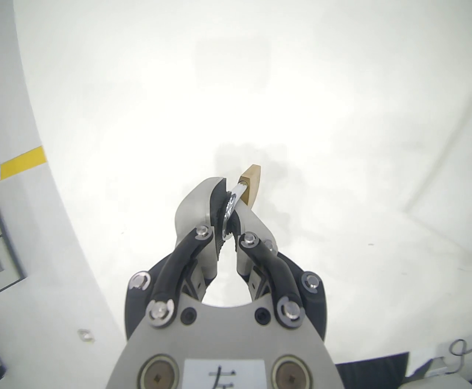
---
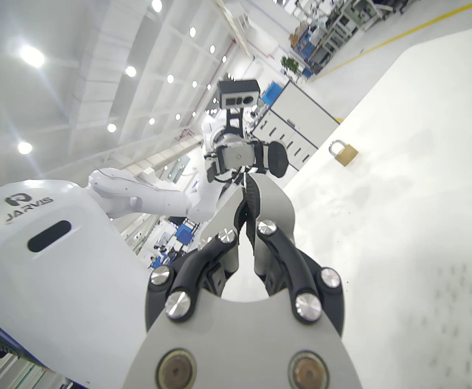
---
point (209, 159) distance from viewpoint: 31 cm
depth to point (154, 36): 332 cm
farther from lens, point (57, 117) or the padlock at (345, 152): point (57, 117)
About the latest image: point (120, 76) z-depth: 317 cm
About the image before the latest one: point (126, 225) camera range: 21 cm
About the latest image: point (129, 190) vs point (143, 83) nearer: point (129, 190)
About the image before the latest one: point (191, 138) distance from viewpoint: 18 cm
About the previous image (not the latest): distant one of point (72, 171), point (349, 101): point (72, 171)
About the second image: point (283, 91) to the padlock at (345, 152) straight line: 195 cm
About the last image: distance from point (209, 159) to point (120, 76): 421 cm
